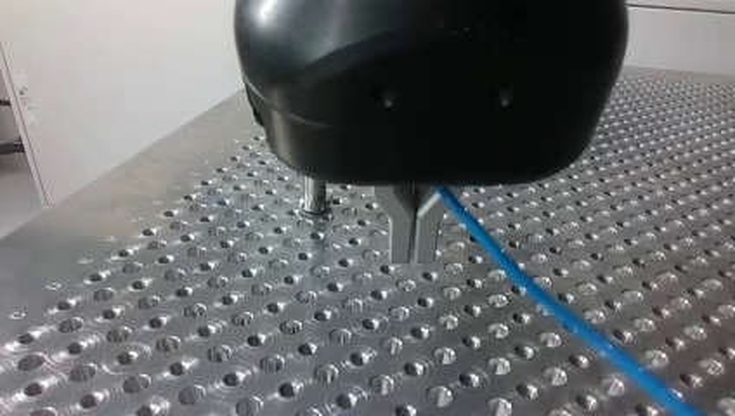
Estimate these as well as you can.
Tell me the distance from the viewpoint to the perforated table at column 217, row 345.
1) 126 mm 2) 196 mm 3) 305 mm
2
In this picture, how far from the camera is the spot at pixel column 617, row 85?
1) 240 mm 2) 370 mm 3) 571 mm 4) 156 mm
3
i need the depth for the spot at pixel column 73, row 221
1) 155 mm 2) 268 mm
2
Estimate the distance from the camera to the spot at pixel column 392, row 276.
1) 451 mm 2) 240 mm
2
